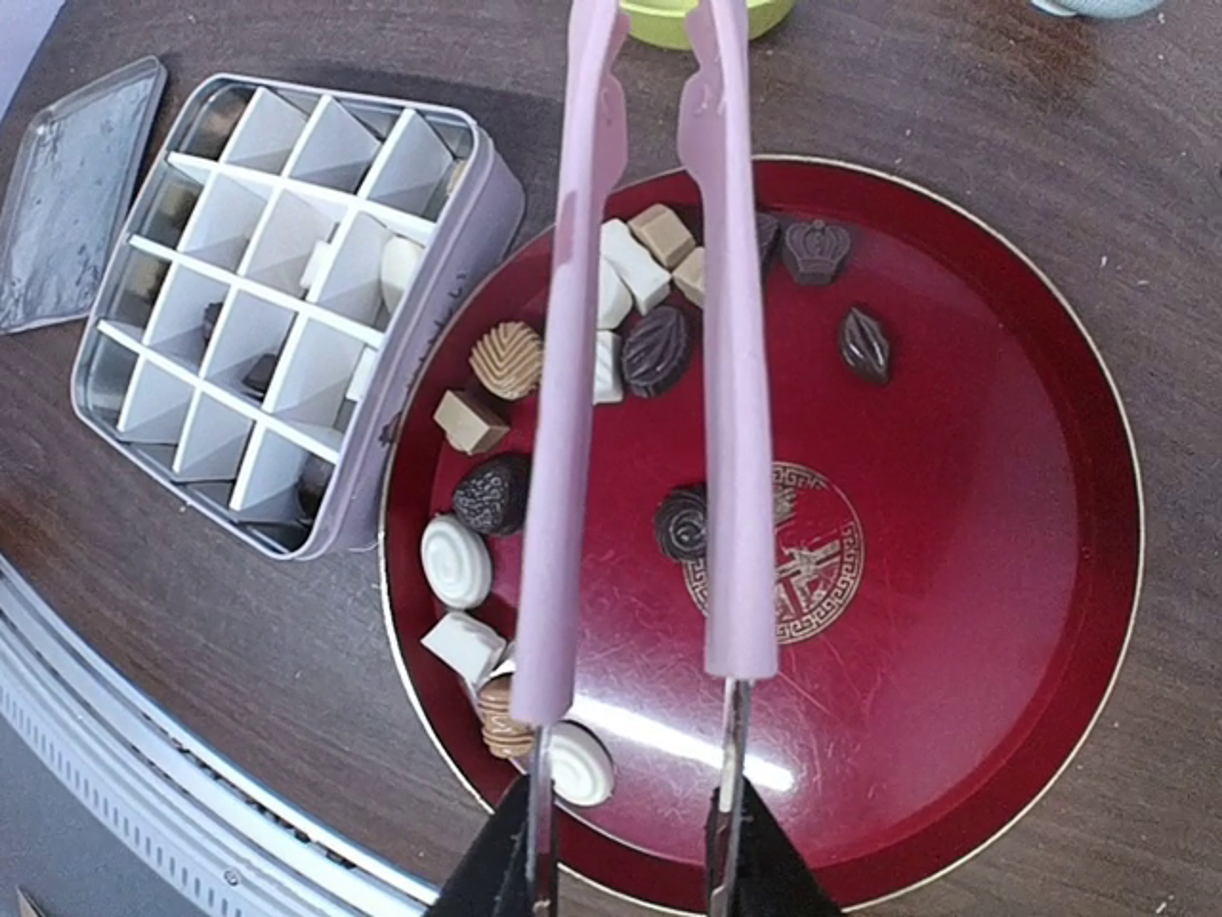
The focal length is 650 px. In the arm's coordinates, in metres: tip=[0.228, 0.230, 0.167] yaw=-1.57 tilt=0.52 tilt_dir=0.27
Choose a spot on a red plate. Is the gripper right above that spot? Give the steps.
Red plate: pixel (961, 505)
Going straight down, the gripper lands at: (691, 629)
Gap right in the image ≈ 0.110 m
Gap up in the image ≈ 0.044 m
Image right, in the arm's axes = (cos(yaw), sin(yaw)) = (cos(-1.57), sin(-1.57)) = (0.001, -1.000)
Image up, in the arm's axes = (-sin(yaw), cos(yaw)) = (1.000, 0.001)
Move = gap right × image right + gap up × image up = 0.110 × (0.001, -1.000) + 0.044 × (1.000, 0.001) = (0.044, -0.110) m
Target = tip + move = (0.228, 0.230) + (0.044, -0.110) = (0.272, 0.120) m
Length of the move = √(0.044² + (-0.110)²) = 0.118 m
Lined up (within 0.02 m)? 0.118 ≥ 0.02, so no
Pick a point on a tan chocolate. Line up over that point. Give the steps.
Tan chocolate: pixel (659, 230)
Going straight down, the gripper lands at: (691, 629)
Gap right in the image ≈ -0.005 m
Gap up in the image ≈ 0.150 m
Image right, in the arm's axes = (cos(yaw), sin(yaw)) = (cos(-1.57), sin(-1.57)) = (0.001, -1.000)
Image up, in the arm's axes = (-sin(yaw), cos(yaw)) = (1.000, 0.001)
Move = gap right × image right + gap up × image up = -0.005 × (0.001, -1.000) + 0.150 × (1.000, 0.001) = (0.150, 0.005) m
Target = tip + move = (0.228, 0.230) + (0.150, 0.005) = (0.378, 0.235) m
Length of the move = √(0.150² + 0.005²) = 0.150 m
Lined up before the move (within 0.02 m)? 0.150 ≥ 0.02, so no
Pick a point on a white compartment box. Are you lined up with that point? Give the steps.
White compartment box: pixel (249, 362)
Going straight down, the gripper lands at: (691, 629)
Gap right in the image ≈ -0.186 m
Gap up in the image ≈ 0.114 m
Image right, in the arm's axes = (cos(yaw), sin(yaw)) = (cos(-1.57), sin(-1.57)) = (0.001, -1.000)
Image up, in the arm's axes = (-sin(yaw), cos(yaw)) = (1.000, 0.001)
Move = gap right × image right + gap up × image up = -0.186 × (0.001, -1.000) + 0.114 × (1.000, 0.001) = (0.114, 0.186) m
Target = tip + move = (0.228, 0.230) + (0.114, 0.186) = (0.342, 0.416) m
Length of the move = √(0.114² + 0.186²) = 0.218 m
Lined up (within 0.02 m)? 0.218 ≥ 0.02, so no
